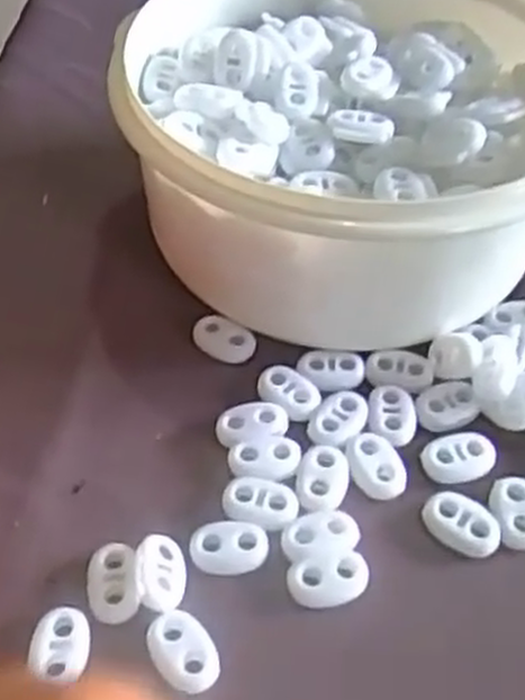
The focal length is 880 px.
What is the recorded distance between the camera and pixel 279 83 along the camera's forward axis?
303mm

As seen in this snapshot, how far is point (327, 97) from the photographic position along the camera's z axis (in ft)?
0.997

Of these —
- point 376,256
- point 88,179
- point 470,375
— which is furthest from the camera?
point 88,179

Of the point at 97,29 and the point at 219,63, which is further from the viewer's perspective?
the point at 97,29

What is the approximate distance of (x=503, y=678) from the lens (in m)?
0.242

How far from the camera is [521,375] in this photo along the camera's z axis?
291 millimetres

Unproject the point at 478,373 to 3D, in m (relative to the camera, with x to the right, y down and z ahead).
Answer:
(0.069, 0.007, 0.290)

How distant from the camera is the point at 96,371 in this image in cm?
30.0

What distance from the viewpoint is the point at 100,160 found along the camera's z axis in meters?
0.371

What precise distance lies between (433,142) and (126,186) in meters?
0.133

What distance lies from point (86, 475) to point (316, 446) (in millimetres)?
72

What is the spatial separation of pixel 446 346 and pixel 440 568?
0.074m

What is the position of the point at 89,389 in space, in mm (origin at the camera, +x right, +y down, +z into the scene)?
(-59, 13, 295)

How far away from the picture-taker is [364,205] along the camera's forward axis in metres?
0.245

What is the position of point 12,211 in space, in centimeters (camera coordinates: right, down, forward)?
(-10.3, -5.7, 35.4)

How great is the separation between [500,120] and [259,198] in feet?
0.296

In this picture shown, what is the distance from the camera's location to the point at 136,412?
292mm

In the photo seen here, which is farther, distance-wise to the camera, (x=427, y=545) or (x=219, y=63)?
(x=219, y=63)

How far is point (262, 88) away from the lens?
11.91 inches

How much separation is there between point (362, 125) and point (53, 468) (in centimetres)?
15.0

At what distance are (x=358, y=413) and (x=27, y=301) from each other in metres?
0.127

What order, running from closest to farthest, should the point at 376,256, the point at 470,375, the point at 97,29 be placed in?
1. the point at 376,256
2. the point at 470,375
3. the point at 97,29
